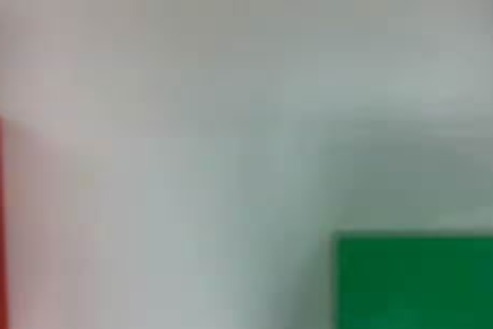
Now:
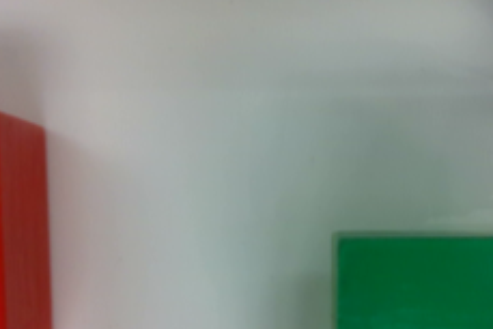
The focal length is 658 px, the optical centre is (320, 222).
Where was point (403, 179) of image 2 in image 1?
[403, 173]
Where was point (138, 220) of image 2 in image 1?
[105, 218]
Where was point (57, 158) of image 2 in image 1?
[13, 148]
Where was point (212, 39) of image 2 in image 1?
[187, 15]
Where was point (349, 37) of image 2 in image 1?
[343, 13]
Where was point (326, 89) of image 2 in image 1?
[316, 71]
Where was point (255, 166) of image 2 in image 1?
[236, 158]
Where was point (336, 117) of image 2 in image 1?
[328, 103]
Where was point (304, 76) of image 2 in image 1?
[292, 57]
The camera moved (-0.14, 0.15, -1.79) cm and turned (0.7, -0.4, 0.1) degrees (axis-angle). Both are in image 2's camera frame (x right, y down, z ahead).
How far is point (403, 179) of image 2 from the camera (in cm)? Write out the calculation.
Same point in image 1: (403, 173)
Lens distortion: small
With the camera's turn undone = (403, 173) rotated by (-0.7, 0.4, -0.1) degrees = (408, 181)
Disparity in x = 408 - 403 = 5 px, too small to triangulate
Depth ≈ 17.2 cm
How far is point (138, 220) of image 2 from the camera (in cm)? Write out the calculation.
Same point in image 1: (105, 218)
Lens distortion: small
With the camera's turn undone = (105, 218) rotated by (-0.7, 0.4, -0.1) degrees = (110, 226)
Disparity in x = 110 - 138 = -28 px
Pixels from centre = 110 - 320 = -210 px
Depth = (focal length × move right - pixels from centre × move ahead) / disparity = (658 × (-0.14) - (-210) × (-1.79)) / (-28) = (-92.12 - 375.9) / (-28) = -468.02 / (-28) = 16.7 cm
